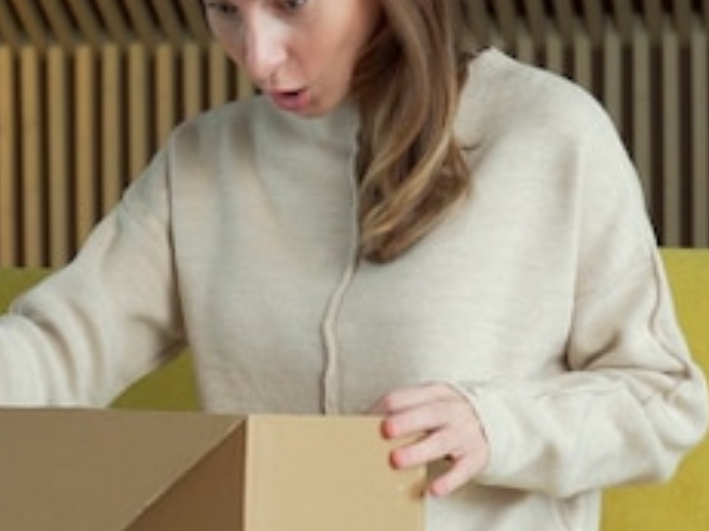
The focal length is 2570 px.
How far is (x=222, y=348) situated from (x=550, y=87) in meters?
0.31

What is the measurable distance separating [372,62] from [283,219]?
0.14 meters

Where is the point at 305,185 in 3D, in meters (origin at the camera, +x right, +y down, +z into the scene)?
(-0.04, -0.06, 1.92)

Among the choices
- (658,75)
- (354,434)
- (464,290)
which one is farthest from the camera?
(658,75)

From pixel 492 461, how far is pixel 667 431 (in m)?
0.20

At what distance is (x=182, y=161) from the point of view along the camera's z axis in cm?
197

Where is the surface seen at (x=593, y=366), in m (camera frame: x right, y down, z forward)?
(0.17, 0.07, 1.84)

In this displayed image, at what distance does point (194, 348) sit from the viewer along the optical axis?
1.93 meters

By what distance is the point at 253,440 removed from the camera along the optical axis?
1455 millimetres

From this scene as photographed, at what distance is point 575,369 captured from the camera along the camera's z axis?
74.0 inches

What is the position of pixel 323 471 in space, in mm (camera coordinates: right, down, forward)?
(-18, 121, 1517)

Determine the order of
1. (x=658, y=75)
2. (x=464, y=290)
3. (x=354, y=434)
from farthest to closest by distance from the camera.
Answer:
(x=658, y=75), (x=464, y=290), (x=354, y=434)

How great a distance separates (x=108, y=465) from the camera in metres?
1.48

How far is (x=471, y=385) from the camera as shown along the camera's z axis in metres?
1.65

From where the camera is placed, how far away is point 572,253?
184 cm

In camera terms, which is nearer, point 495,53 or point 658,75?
point 495,53

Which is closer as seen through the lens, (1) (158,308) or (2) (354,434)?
(2) (354,434)

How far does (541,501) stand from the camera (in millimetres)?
1822

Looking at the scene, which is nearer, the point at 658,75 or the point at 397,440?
the point at 397,440

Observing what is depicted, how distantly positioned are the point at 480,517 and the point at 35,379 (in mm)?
362

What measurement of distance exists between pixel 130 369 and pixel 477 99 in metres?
0.34

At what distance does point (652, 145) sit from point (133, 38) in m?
1.44

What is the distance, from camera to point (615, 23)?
6.71 metres
